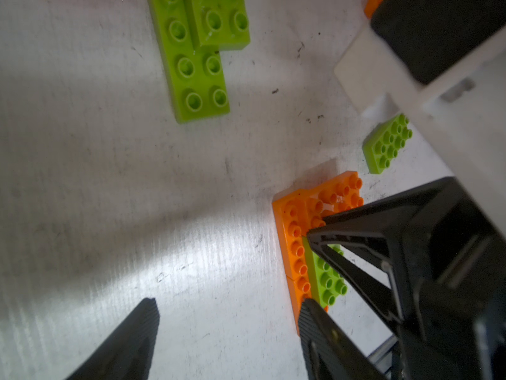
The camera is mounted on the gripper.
Placing cropped thumbnails of the lime-green brick located at (385, 143) and the small green square brick located at (218, 19) side by side in their original left-to-right order, which would be at the left end, the lime-green brick located at (385, 143) or the small green square brick located at (218, 19)?
Answer:
the small green square brick
Measured horizontally, which side edge of the photo is a shorter distance from the lime-green brick located at (385, 143): right or left?
Answer:
right
If this scene were split into depth-ordered layers for compositing, would the layer for the small green square brick located at (218, 19) sit above the layer for the lime-green brick located at (385, 143)?
Answer:
yes
Which of the lime-green brick located at (385, 143) or the small green square brick located at (218, 19) could a straight wire from the camera reach using the shorter length?
Answer:
the small green square brick
